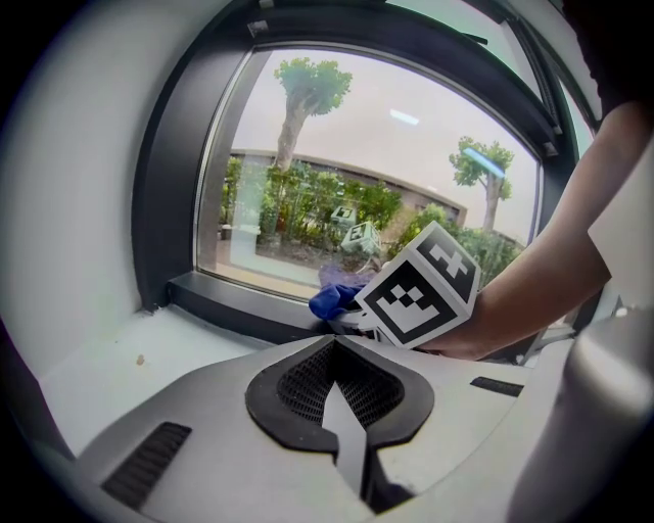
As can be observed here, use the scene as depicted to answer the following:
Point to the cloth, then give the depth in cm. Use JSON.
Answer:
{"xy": [332, 298], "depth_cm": 21.7}

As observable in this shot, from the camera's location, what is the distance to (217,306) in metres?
0.22

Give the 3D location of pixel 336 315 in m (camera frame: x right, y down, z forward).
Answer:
(0.008, 0.079, 0.211)

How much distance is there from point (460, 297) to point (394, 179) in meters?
0.29

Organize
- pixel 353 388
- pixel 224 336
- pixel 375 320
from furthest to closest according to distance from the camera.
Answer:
pixel 224 336 → pixel 375 320 → pixel 353 388

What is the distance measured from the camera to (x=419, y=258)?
90mm

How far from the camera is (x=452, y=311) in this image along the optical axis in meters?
0.08

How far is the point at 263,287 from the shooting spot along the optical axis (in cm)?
31.2

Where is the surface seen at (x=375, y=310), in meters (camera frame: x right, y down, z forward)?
(0.036, 0.041, 0.118)

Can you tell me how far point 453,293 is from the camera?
0.08 metres

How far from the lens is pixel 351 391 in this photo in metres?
0.08

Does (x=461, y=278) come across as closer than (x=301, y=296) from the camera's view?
Yes

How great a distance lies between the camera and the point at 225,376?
5.0 centimetres

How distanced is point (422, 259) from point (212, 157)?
0.42 meters

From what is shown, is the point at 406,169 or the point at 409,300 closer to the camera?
the point at 409,300

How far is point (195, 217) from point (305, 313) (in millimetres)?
304

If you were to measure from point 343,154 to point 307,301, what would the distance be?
0.32 meters

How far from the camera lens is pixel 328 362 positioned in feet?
0.31
